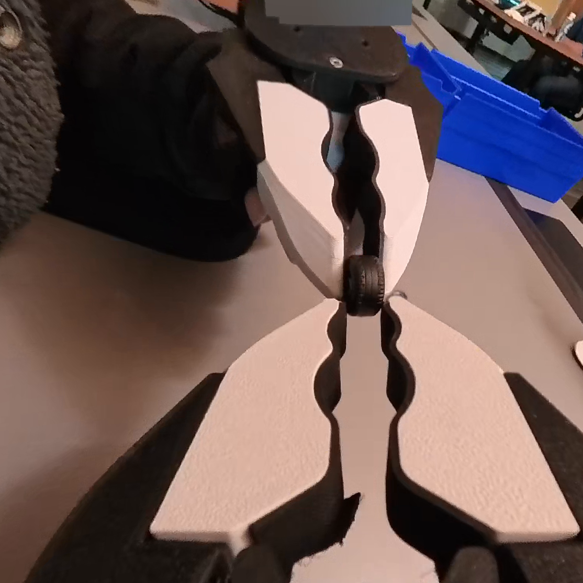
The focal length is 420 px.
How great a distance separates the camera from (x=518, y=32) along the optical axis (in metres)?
2.923

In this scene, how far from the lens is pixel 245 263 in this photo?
1.139 ft

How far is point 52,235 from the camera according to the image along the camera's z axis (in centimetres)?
31.4

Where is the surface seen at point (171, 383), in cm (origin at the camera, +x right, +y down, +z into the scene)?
(-6.5, 5.5, 25.1)

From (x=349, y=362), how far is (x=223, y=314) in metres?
0.094

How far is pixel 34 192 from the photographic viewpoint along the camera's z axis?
24.1 cm

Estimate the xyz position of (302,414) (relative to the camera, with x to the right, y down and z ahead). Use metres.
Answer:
(0.003, 0.025, 0.083)

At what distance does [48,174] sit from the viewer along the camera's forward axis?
0.803ft

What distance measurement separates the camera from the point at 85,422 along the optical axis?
22.3cm

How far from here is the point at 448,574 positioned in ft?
0.167

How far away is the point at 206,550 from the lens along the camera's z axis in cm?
6.1

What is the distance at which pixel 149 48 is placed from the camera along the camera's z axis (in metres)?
0.302

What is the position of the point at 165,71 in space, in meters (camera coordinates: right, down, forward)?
(-0.073, -0.133, 0.298)
